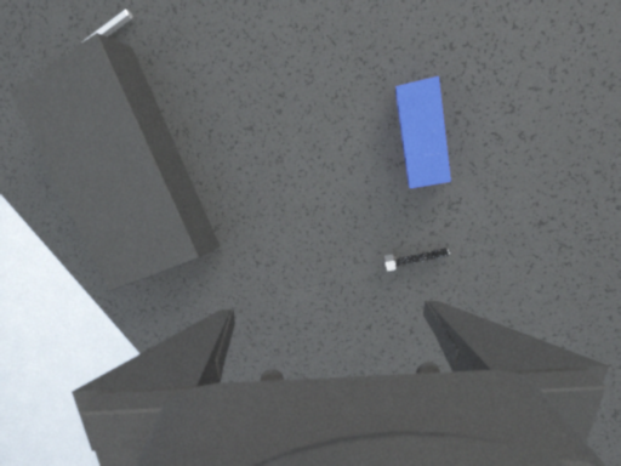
The bolt at 416,257 and the block at 422,132 sit about 7.0 centimetres from each other.
From pixel 420,112 to pixel 567,336 it is 15.6 centimetres.
From where the picture was taken, pixel 420,112 is about 17.6 centimetres away.
Seen from the camera, the bolt at 416,257 lies at a depth of 20.2 centimetres.
The depth of pixel 49,267 is 141.3 centimetres.
The distance of pixel 451,261 from pixel 488,222 is about 3.0 centimetres.
Taking depth into account, pixel 610,319 and pixel 5,279 are 196.0 centimetres apart.
The block at 422,132 has a depth from the camera of 17.8 centimetres.
